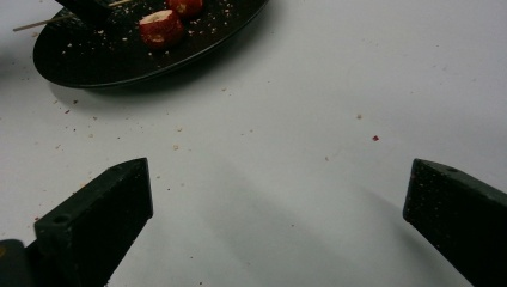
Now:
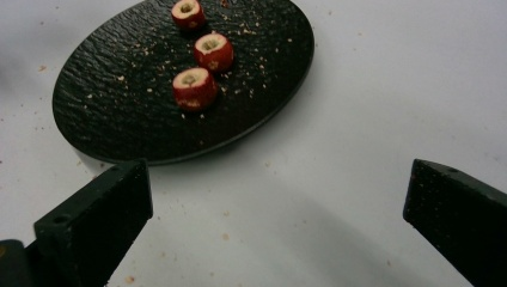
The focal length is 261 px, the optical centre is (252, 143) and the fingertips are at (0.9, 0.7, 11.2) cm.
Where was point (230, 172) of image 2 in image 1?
[188, 99]
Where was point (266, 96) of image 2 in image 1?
[225, 30]
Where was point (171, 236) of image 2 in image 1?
[128, 151]
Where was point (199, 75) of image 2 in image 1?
[165, 13]
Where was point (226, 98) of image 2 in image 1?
[191, 38]
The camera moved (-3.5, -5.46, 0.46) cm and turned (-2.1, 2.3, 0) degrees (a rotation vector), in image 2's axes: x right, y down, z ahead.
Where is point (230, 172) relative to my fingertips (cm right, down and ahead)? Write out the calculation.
In image 1: (188, 99)
Lens distortion: small
Without the rotation = (188, 99) rotated by (2.1, -2.3, 0) degrees = (176, 89)
Parallax in y = 89 - 172 = -83 px
Pixels from centre = 89 - 143 = -54 px
Depth = (focal length · move down - pixels from centre · move ahead) / parallax = (261 · (-5.46) - (-54) · 0.46) / (-83) = (-1425.06 - (-24.84)) / (-83) = -1400.22 / (-83) = 16.9 cm
Right of the camera = (x - centre x) · depth / focal length = (230 - 252) · 16.9 / 261 = -1.4 cm
Down from the camera = (y - centre y) · depth / focal length = (172 - 143) · 16.9 / 261 = 1.9 cm
From the fingertips = (right, down, depth) - fingertips = (-1.4, 1.9, 16.9) - (0.9, 0.7, 11.2) = (-2.3, 1.2, 5.7) cm
Between the fingers? no
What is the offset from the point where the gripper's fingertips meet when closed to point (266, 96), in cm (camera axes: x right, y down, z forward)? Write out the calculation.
In image 1: (225, 30)
Lens distortion: small
Without the rotation = (225, 30) rotated by (2.1, -2.3, 0) degrees = (214, 18)
Parallax in y = 18 - 96 = -78 px
Pixels from centre = 18 - 143 = -125 px
Depth = (focal length · move down - pixels from centre · move ahead) / parallax = (261 · (-5.46) - (-125) · 0.46) / (-78) = (-1425.06 - (-57.5)) / (-78) = -1367.56 / (-78) = 17.5 cm
Right of the camera = (x - centre x) · depth / focal length = (266 - 252) · 17.5 / 261 = 0.9 cm
Down from the camera = (y - centre y) · depth / focal length = (96 - 143) · 17.5 / 261 = -3.2 cm
From the fingertips = (right, down, depth) - fingertips = (0.9, -3.2, 17.5) - (0.9, 0.7, 11.2) = (0.0, -3.9, 6.3) cm
Between the fingers? no
